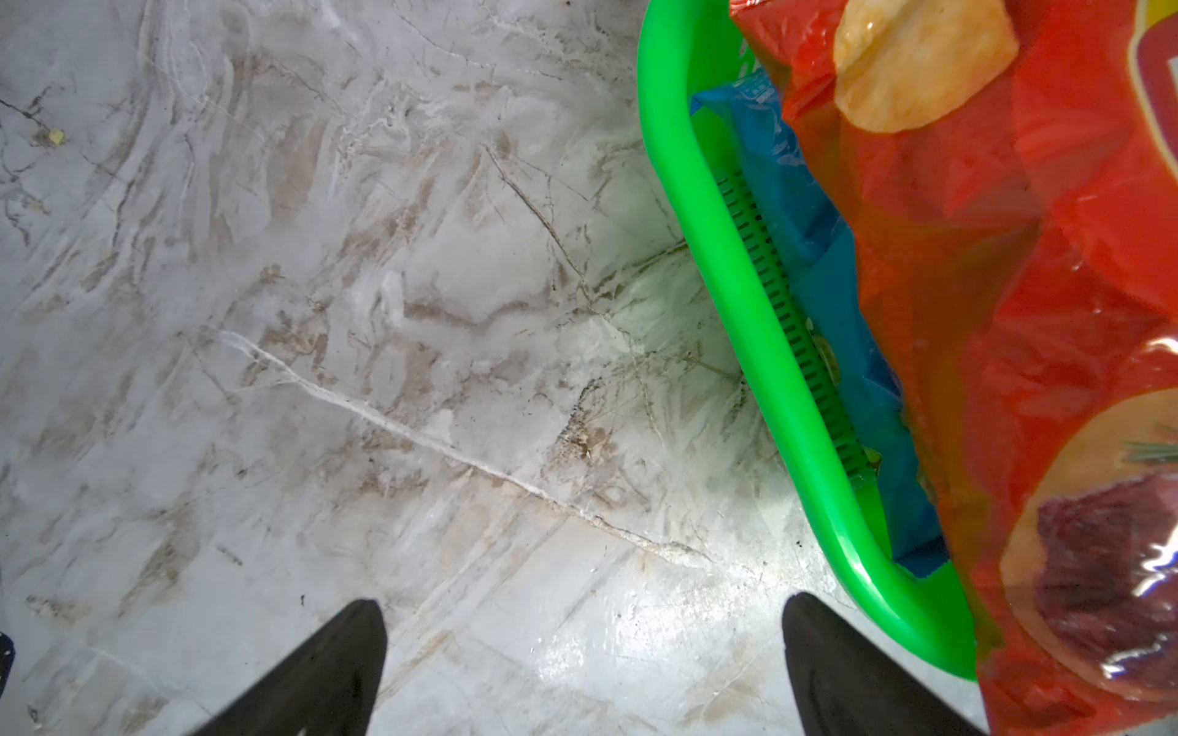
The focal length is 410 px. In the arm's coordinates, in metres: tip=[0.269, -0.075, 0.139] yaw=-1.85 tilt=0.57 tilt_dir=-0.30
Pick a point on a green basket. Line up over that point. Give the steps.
Green basket: pixel (693, 52)
Spot straight below the gripper: (580, 503)
Gap right in the picture: about 0.042 m
Gap up in the picture: about 0.167 m
Picture right, in the arm's axes = (cos(yaw), sin(yaw)) = (cos(-1.85), sin(-1.85)) = (-0.276, -0.961)
Picture up, in the arm's axes = (-sin(yaw), cos(yaw)) = (0.961, -0.276)
Move = gap right * picture right + gap up * picture up = 0.042 * (-0.276, -0.961) + 0.167 * (0.961, -0.276) = (0.149, -0.086) m
New position = tip + move = (0.269, -0.075) + (0.149, -0.086) = (0.418, -0.161) m
Distance to move = sqrt(0.149^2 + (-0.086)^2) = 0.172 m
Lined up before moving (within 0.02 m)? 0.172 >= 0.02, so no
